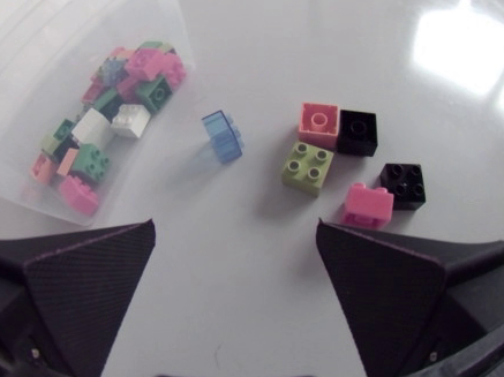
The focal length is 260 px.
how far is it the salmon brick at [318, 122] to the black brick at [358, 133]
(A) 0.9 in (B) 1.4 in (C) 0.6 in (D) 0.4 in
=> B
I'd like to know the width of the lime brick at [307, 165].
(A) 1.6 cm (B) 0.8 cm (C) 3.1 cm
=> C
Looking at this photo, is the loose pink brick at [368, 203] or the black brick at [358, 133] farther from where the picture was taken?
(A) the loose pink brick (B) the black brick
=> B
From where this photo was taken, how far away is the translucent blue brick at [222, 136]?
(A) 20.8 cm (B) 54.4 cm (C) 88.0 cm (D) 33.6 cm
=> A
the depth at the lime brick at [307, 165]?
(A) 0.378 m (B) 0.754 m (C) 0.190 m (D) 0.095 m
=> C
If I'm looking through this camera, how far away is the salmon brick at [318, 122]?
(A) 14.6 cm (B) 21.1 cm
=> B
